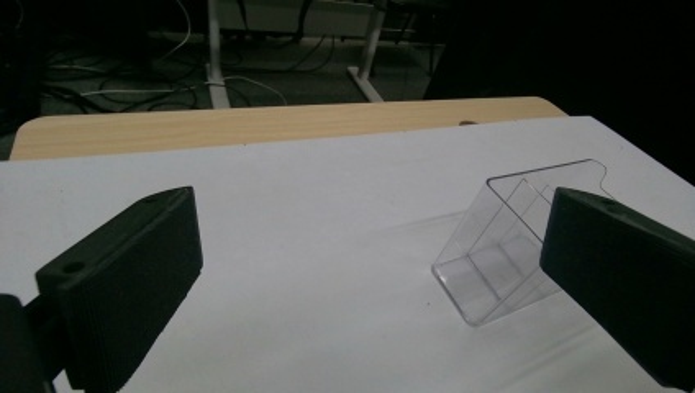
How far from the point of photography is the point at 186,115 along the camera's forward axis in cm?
41.9

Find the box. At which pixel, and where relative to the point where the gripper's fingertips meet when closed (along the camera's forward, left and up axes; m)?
[510, 246], offset (0.113, -0.094, -0.024)

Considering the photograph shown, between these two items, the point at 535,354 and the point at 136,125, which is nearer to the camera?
the point at 535,354

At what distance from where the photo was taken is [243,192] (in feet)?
1.066

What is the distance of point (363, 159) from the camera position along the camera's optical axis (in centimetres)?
39.4

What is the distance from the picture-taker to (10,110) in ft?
3.941

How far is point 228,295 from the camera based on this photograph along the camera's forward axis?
25.2cm

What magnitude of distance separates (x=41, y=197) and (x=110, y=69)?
1.602m

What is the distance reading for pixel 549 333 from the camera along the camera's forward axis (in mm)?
284

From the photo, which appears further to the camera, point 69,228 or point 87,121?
point 87,121

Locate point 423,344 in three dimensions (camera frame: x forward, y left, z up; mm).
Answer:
(256, -55, -107)

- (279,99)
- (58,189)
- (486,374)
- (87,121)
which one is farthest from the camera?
(279,99)

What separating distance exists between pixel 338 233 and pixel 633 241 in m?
0.253

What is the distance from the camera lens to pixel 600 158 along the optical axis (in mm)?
514

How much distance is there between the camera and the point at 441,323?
0.272 meters

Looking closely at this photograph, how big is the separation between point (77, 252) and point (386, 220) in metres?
0.289

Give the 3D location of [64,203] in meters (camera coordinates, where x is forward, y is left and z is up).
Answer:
(0.277, 0.223, -0.006)

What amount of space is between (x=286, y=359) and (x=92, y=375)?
188 mm
